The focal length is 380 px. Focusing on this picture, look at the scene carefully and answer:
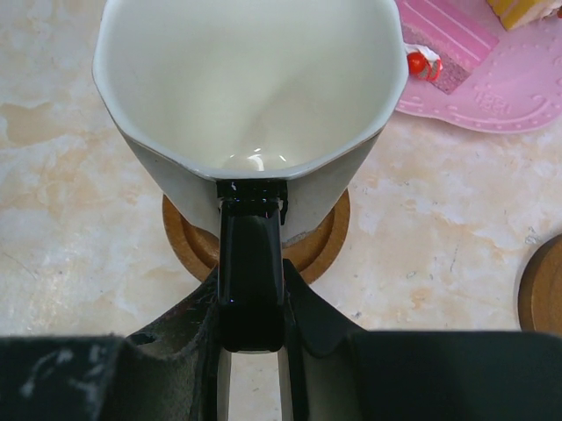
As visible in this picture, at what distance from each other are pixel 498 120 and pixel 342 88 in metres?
0.161

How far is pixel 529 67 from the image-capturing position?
26.8 cm

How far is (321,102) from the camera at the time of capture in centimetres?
14.4

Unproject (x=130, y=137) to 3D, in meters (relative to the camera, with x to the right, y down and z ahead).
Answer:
(-0.037, -0.018, 0.092)

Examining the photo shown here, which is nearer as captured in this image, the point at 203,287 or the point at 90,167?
the point at 203,287

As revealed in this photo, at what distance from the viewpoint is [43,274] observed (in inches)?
8.23

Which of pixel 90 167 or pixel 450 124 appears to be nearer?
pixel 90 167

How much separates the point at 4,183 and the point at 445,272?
0.271 meters

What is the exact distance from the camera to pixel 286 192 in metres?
0.104

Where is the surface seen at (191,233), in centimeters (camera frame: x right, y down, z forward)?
(-5.1, 1.3, 21.6)

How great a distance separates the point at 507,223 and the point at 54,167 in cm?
28.6

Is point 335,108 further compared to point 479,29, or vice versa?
point 479,29

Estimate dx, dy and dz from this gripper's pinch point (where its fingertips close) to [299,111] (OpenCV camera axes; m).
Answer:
(0.016, -0.061, 0.005)

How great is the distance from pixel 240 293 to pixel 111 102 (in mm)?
57

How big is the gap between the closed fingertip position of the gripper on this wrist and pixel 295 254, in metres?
0.077

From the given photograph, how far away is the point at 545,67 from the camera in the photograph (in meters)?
0.268

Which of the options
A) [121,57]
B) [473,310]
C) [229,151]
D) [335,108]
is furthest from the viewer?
[473,310]

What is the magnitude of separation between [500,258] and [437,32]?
0.148 meters

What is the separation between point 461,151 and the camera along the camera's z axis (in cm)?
25.6

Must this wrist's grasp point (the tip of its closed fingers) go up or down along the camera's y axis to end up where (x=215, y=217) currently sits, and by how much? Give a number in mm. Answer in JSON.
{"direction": "up", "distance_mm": 19}

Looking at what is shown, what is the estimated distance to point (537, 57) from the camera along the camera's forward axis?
0.272 meters

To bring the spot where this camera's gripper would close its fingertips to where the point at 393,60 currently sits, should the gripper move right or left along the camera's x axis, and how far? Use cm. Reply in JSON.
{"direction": "right", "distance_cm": 4.0}

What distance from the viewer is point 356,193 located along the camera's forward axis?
24.1 centimetres

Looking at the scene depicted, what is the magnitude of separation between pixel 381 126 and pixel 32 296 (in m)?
0.209

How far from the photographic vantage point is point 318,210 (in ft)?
0.408

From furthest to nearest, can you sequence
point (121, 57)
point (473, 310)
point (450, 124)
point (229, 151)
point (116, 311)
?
point (450, 124) > point (473, 310) > point (116, 311) > point (229, 151) > point (121, 57)

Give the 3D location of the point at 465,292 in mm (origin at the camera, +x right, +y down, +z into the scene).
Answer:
(114, 51, 237)
